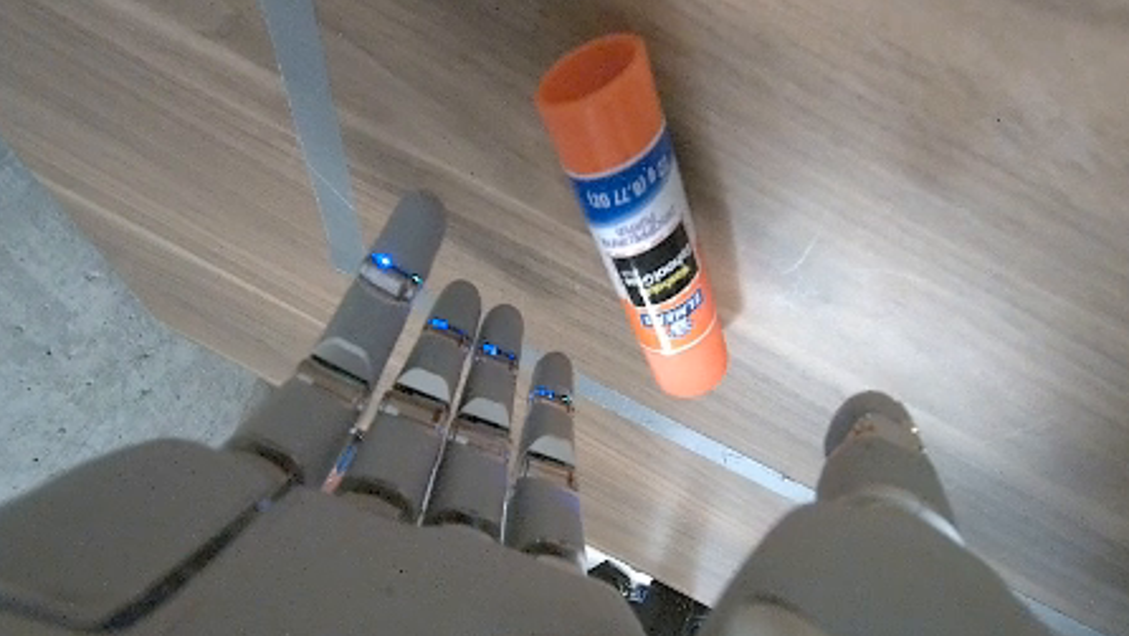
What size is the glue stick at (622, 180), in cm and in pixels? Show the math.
Actual size: about 10.2 cm
Opposite edges: (582, 45), (687, 397)
Size in the image = sqrt((687 - 582)^2 + (397 - 45)^2) = 367 px
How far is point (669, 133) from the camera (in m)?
0.145
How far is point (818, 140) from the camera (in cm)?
13.1
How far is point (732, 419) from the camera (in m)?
0.241
